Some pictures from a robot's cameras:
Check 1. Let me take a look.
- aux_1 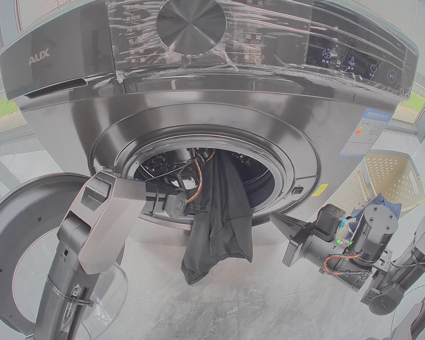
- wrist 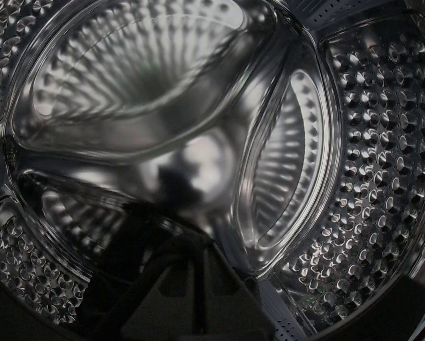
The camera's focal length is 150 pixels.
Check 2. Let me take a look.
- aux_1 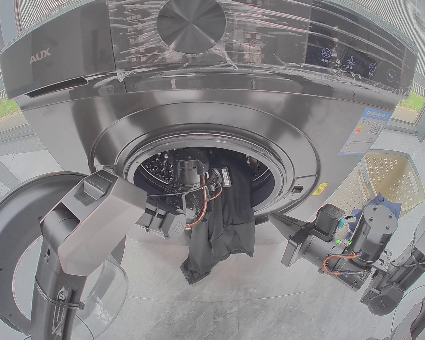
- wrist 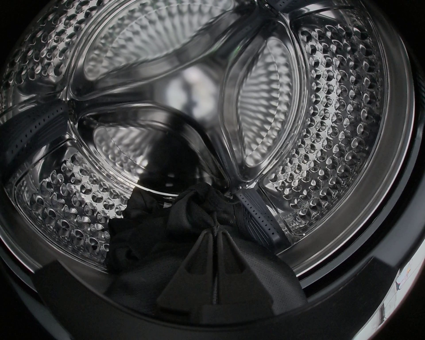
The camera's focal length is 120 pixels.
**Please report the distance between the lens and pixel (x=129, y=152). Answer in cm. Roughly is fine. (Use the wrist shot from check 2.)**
21 cm.

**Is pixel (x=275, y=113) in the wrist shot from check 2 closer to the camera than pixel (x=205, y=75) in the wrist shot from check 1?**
Nope.

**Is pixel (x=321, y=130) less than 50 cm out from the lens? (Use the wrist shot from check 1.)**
Yep.

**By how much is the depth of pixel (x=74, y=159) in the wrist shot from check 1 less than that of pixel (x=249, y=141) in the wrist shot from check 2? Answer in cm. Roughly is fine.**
14 cm.

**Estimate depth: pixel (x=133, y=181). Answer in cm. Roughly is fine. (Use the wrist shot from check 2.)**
25 cm.

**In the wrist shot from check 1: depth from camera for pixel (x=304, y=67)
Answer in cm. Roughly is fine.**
16 cm.

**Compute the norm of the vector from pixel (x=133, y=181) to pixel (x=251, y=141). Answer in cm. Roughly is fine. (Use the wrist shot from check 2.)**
30 cm.

